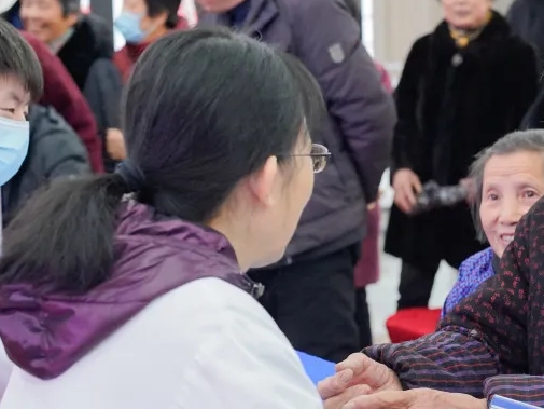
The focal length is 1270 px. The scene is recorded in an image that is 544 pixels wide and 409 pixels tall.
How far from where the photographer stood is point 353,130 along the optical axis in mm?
3512

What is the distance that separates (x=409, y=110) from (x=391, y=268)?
3.15m

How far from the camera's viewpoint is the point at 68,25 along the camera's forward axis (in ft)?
14.8

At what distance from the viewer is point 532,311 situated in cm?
204

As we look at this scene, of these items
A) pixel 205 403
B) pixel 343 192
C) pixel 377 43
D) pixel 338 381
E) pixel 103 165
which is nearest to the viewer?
pixel 205 403

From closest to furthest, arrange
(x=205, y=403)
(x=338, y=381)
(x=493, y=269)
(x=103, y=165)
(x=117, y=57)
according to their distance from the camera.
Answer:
(x=205, y=403), (x=338, y=381), (x=493, y=269), (x=103, y=165), (x=117, y=57)

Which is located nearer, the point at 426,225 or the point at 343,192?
the point at 343,192

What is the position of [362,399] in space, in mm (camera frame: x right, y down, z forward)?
(128, 276, 1798)

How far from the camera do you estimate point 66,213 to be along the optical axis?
1281 millimetres

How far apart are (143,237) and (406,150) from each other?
3586mm

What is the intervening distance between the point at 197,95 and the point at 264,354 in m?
0.29

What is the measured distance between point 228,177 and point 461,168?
3.41 metres

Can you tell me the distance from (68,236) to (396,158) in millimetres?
3634

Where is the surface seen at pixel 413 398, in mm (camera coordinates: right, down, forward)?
(198, 273, 1792)

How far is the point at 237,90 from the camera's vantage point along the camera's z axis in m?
1.33

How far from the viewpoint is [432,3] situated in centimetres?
874

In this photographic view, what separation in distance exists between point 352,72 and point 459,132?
124cm

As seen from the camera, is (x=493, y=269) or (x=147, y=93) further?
(x=493, y=269)

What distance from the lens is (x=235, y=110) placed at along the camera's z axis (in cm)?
133

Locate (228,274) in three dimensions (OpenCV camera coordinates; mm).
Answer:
(-43, 70, 1268)

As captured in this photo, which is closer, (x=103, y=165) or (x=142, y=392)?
(x=142, y=392)

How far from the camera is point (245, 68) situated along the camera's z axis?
134 centimetres

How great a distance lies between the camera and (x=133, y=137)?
137 centimetres
